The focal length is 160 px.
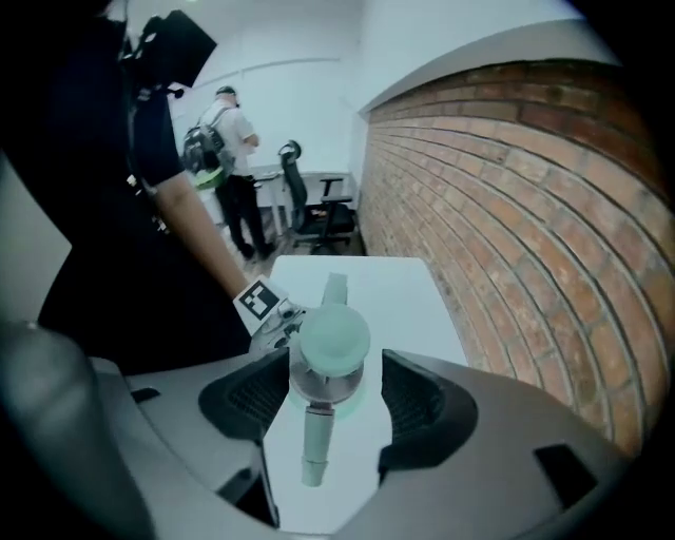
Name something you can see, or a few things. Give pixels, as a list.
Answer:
- person (227, 136)

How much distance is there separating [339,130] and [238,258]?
1.98 m

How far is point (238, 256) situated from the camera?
5.668ft

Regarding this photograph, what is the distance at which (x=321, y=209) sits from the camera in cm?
155.8

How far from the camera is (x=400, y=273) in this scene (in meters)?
0.55

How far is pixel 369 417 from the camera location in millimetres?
270

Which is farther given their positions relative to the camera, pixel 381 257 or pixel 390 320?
pixel 381 257

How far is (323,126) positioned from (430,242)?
2.01 metres

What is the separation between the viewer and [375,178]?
4.221ft

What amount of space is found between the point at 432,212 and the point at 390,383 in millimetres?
644

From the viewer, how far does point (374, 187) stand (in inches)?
52.35

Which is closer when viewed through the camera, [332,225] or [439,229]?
[439,229]

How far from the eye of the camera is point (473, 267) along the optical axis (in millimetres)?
352

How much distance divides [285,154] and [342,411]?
1.41 m

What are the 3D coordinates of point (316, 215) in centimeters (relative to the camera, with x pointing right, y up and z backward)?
(-16.2, 55.9, -146.1)

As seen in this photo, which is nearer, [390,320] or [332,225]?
[390,320]

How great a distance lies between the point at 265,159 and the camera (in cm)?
178.7

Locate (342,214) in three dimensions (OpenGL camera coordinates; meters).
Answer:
(0.078, 0.560, -1.439)
